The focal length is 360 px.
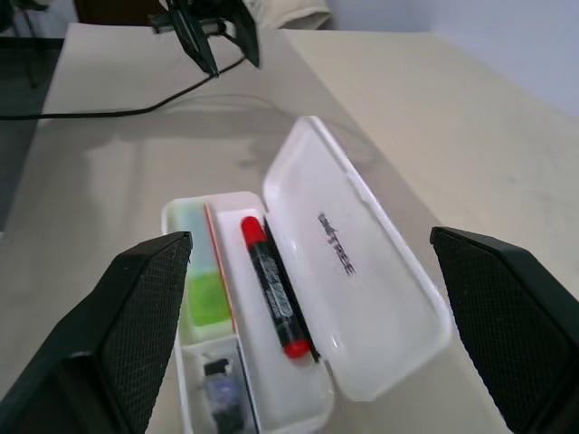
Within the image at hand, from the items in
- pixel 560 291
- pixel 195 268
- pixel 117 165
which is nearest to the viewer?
pixel 560 291

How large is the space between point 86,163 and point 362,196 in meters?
0.29

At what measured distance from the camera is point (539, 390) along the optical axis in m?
0.06

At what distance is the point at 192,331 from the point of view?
0.818 feet

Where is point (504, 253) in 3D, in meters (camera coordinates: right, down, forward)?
(0.046, 0.008, 0.074)

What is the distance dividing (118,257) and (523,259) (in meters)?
0.08

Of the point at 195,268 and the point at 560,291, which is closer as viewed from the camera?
the point at 560,291

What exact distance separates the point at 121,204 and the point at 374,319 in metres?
0.25

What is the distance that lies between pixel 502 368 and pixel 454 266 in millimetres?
27

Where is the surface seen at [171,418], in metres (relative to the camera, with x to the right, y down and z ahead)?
(-0.067, 0.118, 0.207)

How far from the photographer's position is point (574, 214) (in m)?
0.39

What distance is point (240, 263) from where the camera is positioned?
294 millimetres

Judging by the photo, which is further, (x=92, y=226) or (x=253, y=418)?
(x=92, y=226)

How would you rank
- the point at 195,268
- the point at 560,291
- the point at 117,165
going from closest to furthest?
the point at 560,291, the point at 195,268, the point at 117,165

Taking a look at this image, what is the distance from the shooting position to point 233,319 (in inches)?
9.84

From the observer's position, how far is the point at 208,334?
0.25m

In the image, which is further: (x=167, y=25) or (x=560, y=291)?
(x=167, y=25)

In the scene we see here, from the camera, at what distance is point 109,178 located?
34.9 cm

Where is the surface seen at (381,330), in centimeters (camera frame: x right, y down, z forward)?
(5.6, 6.5, 20.4)

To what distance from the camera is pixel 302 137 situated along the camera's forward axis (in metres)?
0.29

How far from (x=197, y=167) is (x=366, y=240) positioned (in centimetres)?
22.2

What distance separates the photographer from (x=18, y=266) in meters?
0.27

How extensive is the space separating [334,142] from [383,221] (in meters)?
0.08
